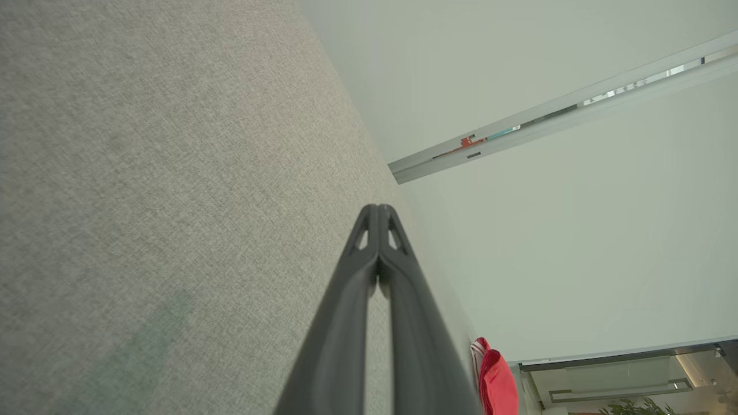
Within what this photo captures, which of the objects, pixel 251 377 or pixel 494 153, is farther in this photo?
pixel 494 153

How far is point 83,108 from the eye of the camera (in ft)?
0.410

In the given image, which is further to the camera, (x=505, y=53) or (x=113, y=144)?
(x=505, y=53)

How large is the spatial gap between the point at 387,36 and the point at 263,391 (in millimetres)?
684

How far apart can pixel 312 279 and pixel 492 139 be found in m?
0.647

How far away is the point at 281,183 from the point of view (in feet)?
0.723

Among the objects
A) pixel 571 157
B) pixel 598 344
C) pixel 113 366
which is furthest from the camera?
pixel 598 344

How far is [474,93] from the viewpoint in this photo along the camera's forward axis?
26.11 inches

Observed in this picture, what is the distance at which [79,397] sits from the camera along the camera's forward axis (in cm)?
10.2

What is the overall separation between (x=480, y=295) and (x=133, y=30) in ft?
3.656

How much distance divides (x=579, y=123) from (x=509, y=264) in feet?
1.564

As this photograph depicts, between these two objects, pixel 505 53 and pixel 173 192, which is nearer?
pixel 173 192

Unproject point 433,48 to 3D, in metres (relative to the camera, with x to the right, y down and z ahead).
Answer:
(0.146, -0.337, 0.630)

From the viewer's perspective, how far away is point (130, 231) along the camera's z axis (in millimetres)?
129

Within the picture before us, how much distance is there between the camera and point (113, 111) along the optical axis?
0.446 feet

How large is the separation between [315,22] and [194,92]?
579 mm

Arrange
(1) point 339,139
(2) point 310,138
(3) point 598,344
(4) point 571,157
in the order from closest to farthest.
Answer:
(2) point 310,138
(1) point 339,139
(4) point 571,157
(3) point 598,344

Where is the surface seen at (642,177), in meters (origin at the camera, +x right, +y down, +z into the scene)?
(0.691, -0.050, 0.683)

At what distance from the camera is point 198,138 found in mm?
171

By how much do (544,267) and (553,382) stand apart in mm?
4063

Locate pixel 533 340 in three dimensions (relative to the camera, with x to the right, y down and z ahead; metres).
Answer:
(0.656, 0.571, 1.098)

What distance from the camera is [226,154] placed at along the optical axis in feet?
0.607

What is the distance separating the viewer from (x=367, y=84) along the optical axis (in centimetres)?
70.0
